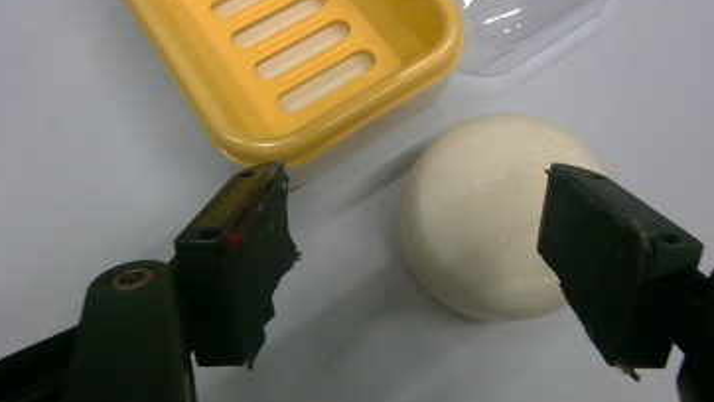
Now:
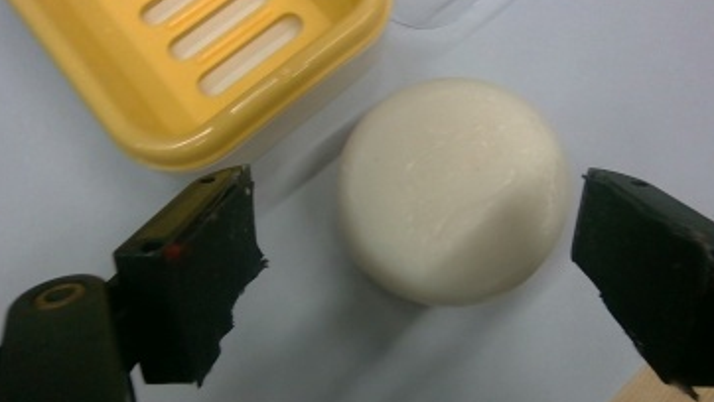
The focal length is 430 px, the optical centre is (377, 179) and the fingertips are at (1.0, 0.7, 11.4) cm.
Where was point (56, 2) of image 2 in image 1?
[166, 17]
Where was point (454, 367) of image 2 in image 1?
[488, 377]
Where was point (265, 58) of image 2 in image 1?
[337, 86]
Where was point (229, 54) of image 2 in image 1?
[307, 79]
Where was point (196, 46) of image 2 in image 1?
[277, 69]
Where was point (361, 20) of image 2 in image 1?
[440, 58]
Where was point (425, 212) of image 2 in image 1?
[490, 226]
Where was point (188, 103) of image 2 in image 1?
[267, 116]
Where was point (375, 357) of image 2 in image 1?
[417, 361]
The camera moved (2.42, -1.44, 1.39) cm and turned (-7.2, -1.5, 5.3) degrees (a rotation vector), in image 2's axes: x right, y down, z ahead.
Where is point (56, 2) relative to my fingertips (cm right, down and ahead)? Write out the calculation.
In image 1: (166, 17)
Lens distortion: small
Without the rotation = (166, 17) rotated by (7.2, 1.5, -5.3) degrees = (152, -24)
Disparity in x = 152 - 56 = 96 px
Pixels from centre = 152 - 377 = -225 px
Depth = (focal length * move right - pixels from centre * move ahead) / disparity = (430 * 2.42 - (-225) * 1.39) / 96 = (1040.6 - (-312.75)) / 96 = 1353.35 / 96 = 14.1 cm
Right of the camera ≈ -10.7 cm
Down from the camera ≈ -5.9 cm
Offset = (right, down, depth) - fingertips = (-10.7, -5.9, 14.1) - (1.0, 0.7, 11.4) = (-11.7, -6.6, 2.7) cm
Between the fingers? no
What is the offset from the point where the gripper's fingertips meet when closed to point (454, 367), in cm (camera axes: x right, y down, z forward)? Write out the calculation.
In image 1: (488, 377)
Lens distortion: small
Without the rotation = (488, 377) rotated by (7.2, 1.5, -5.3) degrees = (509, 305)
Disparity in y = 305 - 367 = -62 px
Pixels from centre = 305 - 179 = 126 px
Depth = (focal length * move down - pixels from centre * move ahead) / disparity = (430 * (-1.44) - 126 * 1.39) / (-62) = (-619.2 - 175.14) / (-62) = -794.34 / (-62) = 12.8 cm
Right of the camera = (x - centre x) * depth / focal length = (454 - 377) * 12.8 / 430 = 2.3 cm
Down from the camera = (y - centre y) * depth / focal length = (367 - 179) * 12.8 / 430 = 5.6 cm
Offset = (right, down, depth) - fingertips = (2.3, 5.6, 12.8) - (1.0, 0.7, 11.4) = (1.3, 4.9, 1.4) cm
Between the fingers? no
